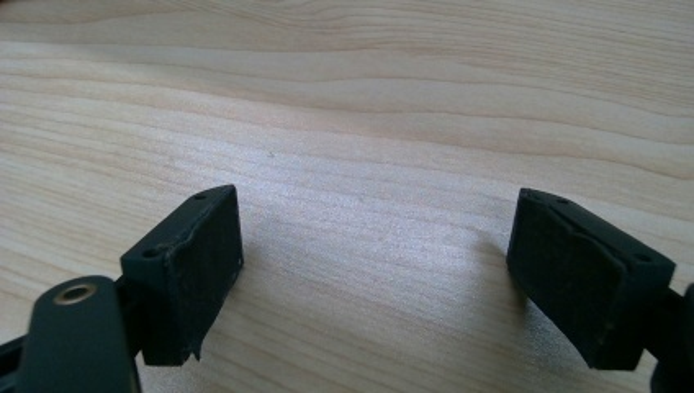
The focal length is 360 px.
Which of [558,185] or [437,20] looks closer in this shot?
[558,185]

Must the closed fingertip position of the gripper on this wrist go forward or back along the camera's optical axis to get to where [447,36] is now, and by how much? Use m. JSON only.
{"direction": "forward", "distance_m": 0.034}

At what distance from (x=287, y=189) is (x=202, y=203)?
0.126ft

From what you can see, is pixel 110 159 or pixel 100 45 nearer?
pixel 110 159

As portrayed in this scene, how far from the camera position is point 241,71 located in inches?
5.39

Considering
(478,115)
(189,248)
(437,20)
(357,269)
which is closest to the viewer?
(189,248)

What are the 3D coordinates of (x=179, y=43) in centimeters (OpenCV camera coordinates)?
(-6.8, -6.2, 14.4)

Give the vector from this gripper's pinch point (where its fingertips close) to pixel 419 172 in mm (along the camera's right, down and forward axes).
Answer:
(15, -14, 4)

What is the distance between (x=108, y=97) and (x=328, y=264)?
104 mm

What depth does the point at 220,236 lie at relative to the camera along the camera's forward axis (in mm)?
78

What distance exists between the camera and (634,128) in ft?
0.41

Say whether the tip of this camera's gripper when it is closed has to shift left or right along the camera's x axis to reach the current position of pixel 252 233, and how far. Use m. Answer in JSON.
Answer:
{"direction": "left", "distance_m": 0.037}

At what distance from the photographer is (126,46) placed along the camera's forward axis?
0.469ft

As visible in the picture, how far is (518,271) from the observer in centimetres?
9.4

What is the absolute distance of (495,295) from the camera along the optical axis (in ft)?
0.32

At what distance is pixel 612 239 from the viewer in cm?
6.4

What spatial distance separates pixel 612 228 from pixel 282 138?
0.10 m

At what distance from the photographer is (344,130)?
0.12m

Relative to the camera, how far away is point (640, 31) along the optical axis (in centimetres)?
14.9

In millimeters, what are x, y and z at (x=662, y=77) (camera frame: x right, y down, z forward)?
(122, -46, 137)

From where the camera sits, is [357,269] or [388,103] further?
[388,103]

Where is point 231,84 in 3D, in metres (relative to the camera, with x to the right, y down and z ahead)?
(-0.043, -0.042, 0.134)

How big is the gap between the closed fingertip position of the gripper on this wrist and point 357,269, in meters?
0.02

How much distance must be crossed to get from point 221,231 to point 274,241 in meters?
0.03

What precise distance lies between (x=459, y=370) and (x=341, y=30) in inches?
5.17

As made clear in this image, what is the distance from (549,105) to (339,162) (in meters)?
0.08

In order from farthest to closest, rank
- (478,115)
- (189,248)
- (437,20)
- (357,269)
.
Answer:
1. (437,20)
2. (478,115)
3. (357,269)
4. (189,248)
